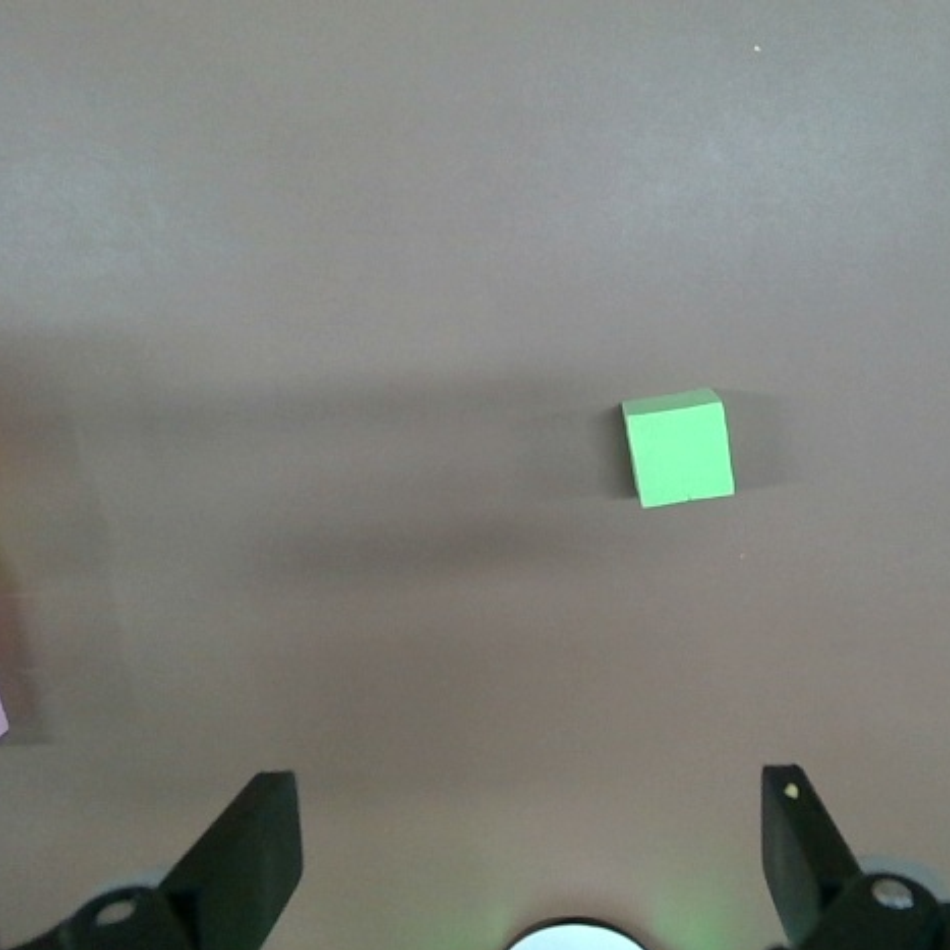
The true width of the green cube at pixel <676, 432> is 6 centimeters.
